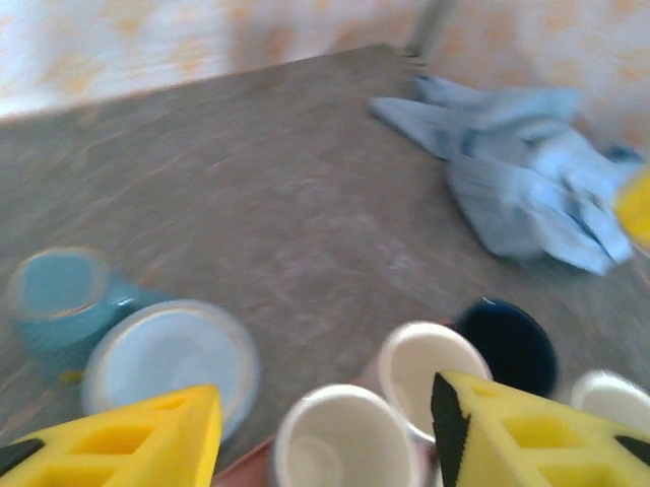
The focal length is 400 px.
<question>I wonder if the pale disc located at 168,353 is further away from the camera than the spot at pixel 140,149.</question>
<answer>no</answer>
<question>Which one is more in the foreground, the spot at pixel 187,265 or the spot at pixel 47,280?</question>
<answer>spot at pixel 47,280</answer>
<question>How far would I have to move to get from the pale disc located at 168,353 to the spot at pixel 499,348 in a straight line (centimetres)? Just the number.</question>
<answer>29.1</answer>
<question>Where along the depth axis is the spot at pixel 520,421, counting from the camera (centimetres)? Just the number.</question>
<answer>6.9</answer>
<question>Which lies at the greater depth: the spot at pixel 451,136 or the spot at pixel 499,348?</question>
<answer>spot at pixel 451,136</answer>
